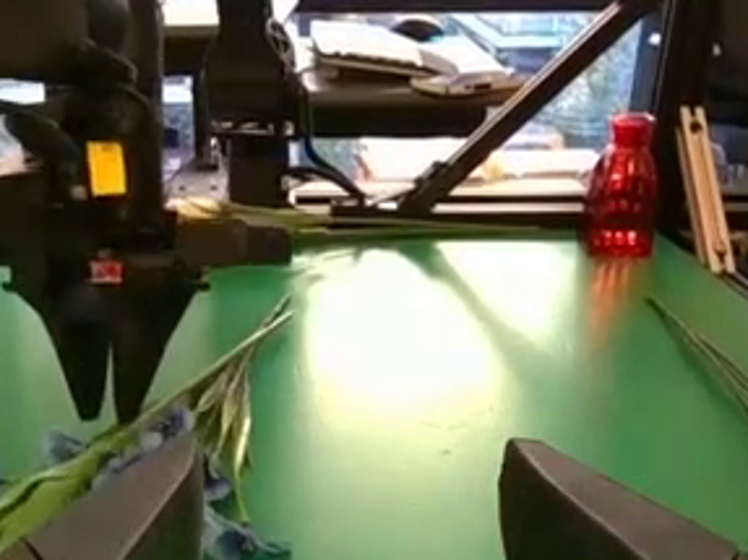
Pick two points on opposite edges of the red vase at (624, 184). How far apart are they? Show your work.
True size ≈ 5.4 cm
Edges: (590, 184), (658, 184)
Apparent size = 658 − 590 = 68 px
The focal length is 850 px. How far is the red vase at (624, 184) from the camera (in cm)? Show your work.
Distance from the camera = focal length × true size ÷ apparent size = 850 × 5.4 ÷ 68 = 67.5 cm
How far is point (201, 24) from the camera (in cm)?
104.2
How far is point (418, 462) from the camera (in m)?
0.425
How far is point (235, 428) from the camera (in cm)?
44.7
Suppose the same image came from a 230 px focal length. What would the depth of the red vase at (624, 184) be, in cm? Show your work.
Distance from the camera = focal length × true size ÷ apparent size = 230 × 5.4 ÷ 68 = 18.3 cm
